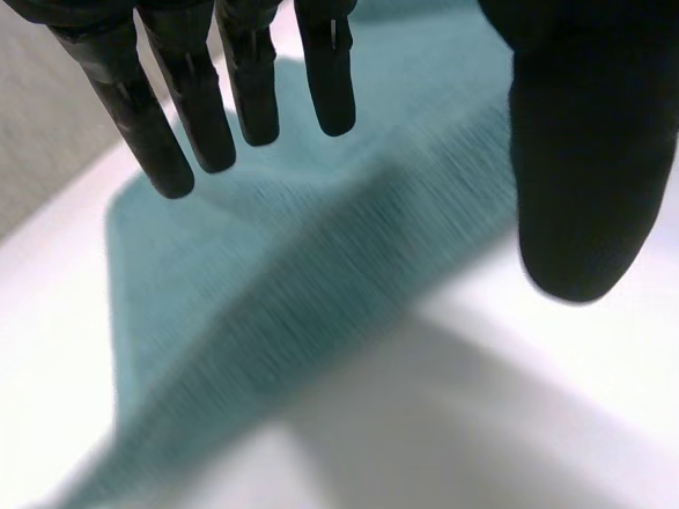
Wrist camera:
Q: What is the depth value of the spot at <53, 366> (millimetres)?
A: 329 millimetres
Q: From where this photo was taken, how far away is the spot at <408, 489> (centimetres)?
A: 16.9 centimetres
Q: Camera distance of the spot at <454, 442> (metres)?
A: 0.175 metres
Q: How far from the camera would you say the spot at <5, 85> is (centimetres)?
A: 58.7 centimetres
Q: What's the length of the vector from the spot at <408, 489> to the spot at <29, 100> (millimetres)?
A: 694 millimetres
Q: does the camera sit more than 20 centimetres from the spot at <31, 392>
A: yes
